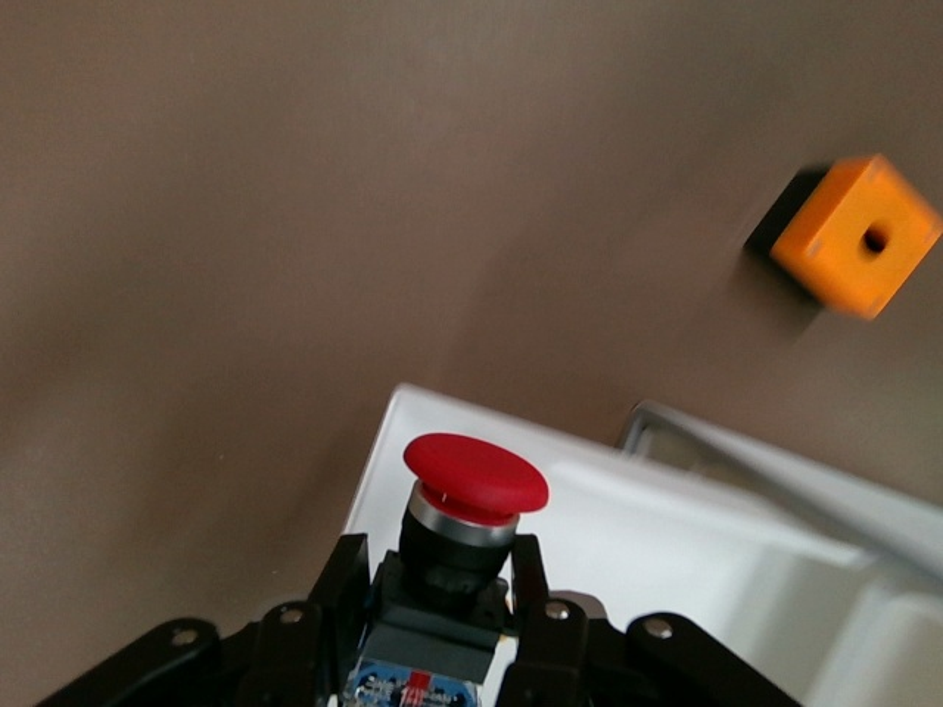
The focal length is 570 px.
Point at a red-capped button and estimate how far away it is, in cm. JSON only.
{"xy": [476, 482], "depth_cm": 14.0}
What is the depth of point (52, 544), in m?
0.377
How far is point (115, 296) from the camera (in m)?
0.349
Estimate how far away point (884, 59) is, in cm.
40.5
